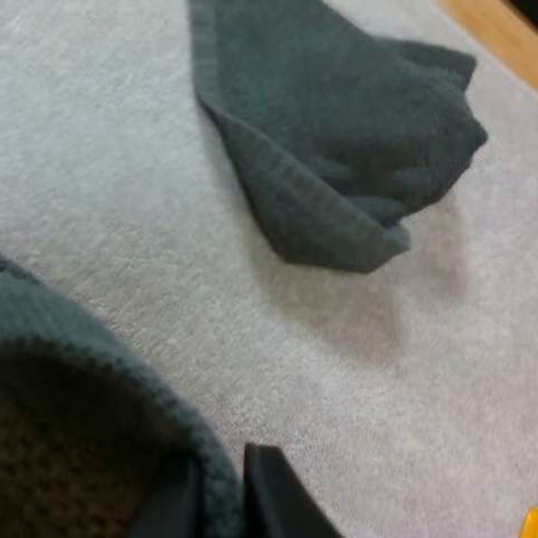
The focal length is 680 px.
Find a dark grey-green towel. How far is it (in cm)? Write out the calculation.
Position in the image: (349, 127)
Edges: (222, 135), (485, 135)
Size in pixels = 485 - 222 = 263 px
Real size ≈ 14.2 cm
Depth = focal length * real size / size in pixels = 680 * 14.2 / 263 = 36.7 cm
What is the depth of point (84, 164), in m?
0.330
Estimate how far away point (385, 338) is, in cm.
37.9
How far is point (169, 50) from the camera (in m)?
0.362
